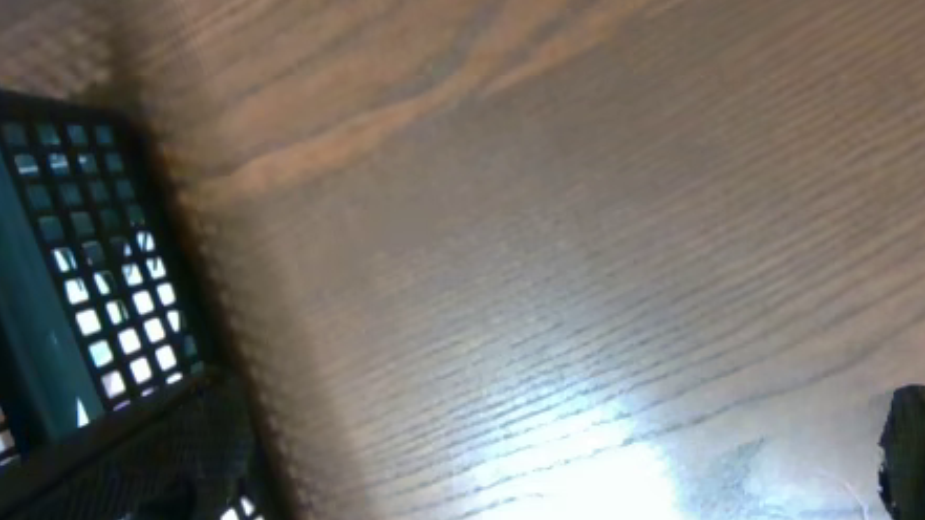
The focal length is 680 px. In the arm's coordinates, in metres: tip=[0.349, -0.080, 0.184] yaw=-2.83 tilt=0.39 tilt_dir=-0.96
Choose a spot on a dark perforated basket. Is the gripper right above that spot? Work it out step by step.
Dark perforated basket: pixel (51, 317)
Where the gripper would land: (618, 240)
Error right in the picture: about -0.191 m
Error up in the picture: about -0.018 m
Picture right, in the arm's axes = (cos(yaw), sin(yaw)) = (cos(-2.83), sin(-2.83)) = (-0.952, -0.307)
Picture up, in the arm's axes = (-sin(yaw), cos(yaw)) = (0.307, -0.952)
Move = error right * picture right + error up * picture up = -0.191 * (-0.952, -0.307) + (-0.018) * (0.307, -0.952) = (0.176, 0.076) m
Target = tip + move = (0.349, -0.080) + (0.176, 0.076) = (0.525, -0.004) m
Distance to move = sqrt(0.176^2 + 0.076^2) = 0.192 m
Lined up (within 0.02 m)? 0.192 >= 0.02, so no
